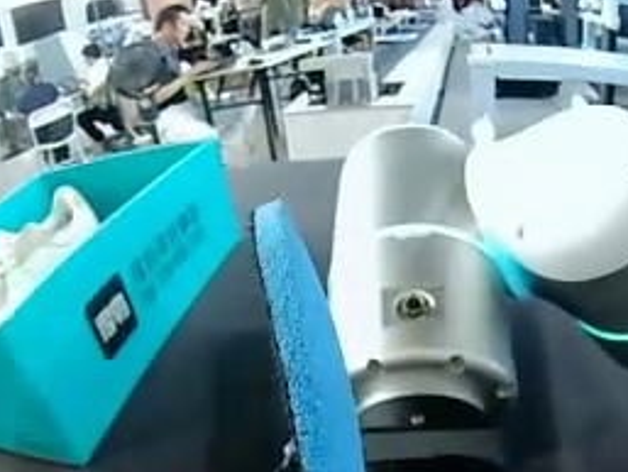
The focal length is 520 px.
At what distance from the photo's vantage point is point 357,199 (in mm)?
296

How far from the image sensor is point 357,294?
0.24m

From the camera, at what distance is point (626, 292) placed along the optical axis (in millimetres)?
216

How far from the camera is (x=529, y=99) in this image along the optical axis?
12.988ft

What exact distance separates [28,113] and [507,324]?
4814 mm

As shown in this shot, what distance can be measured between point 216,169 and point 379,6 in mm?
5338

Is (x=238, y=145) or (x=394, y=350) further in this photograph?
(x=238, y=145)

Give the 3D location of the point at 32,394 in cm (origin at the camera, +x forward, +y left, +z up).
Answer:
(31.9, 20.4, -10.0)

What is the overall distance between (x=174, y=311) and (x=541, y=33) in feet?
14.89

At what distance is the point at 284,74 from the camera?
306.5 cm

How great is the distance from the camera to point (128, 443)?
369mm

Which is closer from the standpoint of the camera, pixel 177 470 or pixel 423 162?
pixel 423 162

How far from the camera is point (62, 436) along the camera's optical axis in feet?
1.11

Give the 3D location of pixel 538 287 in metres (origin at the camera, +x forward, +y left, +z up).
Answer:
(0.248, -0.115, -0.023)

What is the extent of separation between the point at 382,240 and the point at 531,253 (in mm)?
74

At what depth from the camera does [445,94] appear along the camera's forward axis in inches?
153.54

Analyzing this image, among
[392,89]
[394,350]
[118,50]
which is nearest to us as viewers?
[394,350]

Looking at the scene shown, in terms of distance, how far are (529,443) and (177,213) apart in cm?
38.8

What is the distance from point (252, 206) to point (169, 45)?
2.44 meters

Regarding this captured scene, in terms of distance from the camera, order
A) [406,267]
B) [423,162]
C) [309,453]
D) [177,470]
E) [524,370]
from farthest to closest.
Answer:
[524,370]
[177,470]
[423,162]
[406,267]
[309,453]

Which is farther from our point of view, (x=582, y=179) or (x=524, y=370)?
(x=524, y=370)

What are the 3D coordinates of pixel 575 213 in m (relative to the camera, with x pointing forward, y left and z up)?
(0.220, -0.120, 0.016)

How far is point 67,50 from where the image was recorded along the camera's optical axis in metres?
5.16
